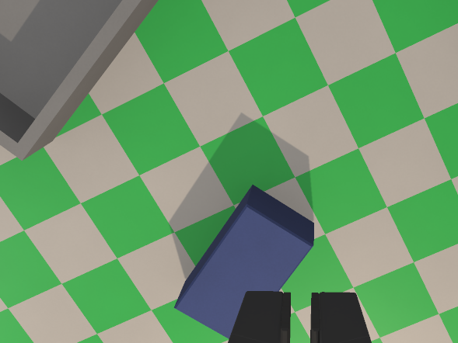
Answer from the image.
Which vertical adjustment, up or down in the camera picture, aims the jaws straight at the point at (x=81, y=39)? The answer is up.
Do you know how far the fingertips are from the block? Around 4.2 inches to the block.
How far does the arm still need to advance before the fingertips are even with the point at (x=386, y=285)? Roughly 4.9 inches ahead of the tips.
